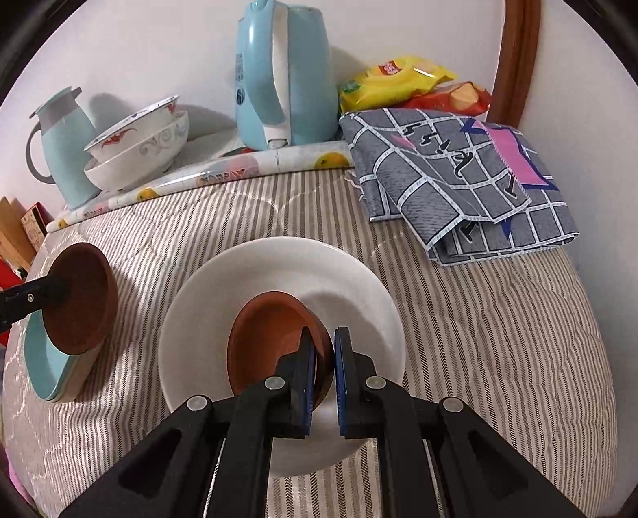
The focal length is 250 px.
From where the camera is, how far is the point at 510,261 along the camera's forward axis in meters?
0.200

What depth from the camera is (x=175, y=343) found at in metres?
0.110

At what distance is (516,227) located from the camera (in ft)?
0.671

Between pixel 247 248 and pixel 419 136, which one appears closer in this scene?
pixel 247 248

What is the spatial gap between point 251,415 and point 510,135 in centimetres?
38.5

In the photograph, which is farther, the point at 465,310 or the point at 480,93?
the point at 480,93

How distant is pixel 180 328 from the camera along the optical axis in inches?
4.58

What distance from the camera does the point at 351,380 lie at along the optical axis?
8.1 cm

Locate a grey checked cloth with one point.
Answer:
[462,176]

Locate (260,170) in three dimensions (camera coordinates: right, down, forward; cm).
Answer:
(-6.7, -10.2, 27.1)

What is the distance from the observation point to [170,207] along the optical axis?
265 mm

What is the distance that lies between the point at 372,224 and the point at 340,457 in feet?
0.637

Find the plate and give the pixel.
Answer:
[45,367]

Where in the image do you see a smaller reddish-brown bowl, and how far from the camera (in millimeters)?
(267, 339), 128 millimeters

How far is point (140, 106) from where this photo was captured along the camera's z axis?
0.324 metres

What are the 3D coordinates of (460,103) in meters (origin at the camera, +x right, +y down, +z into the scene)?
(0.176, -0.199, 0.234)

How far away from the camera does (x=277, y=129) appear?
0.881 feet

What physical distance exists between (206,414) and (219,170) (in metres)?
0.268

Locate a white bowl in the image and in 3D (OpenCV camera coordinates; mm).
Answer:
[279,278], at (-24, 11, 148)

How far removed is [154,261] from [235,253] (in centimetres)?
14.4

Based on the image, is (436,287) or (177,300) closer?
(177,300)
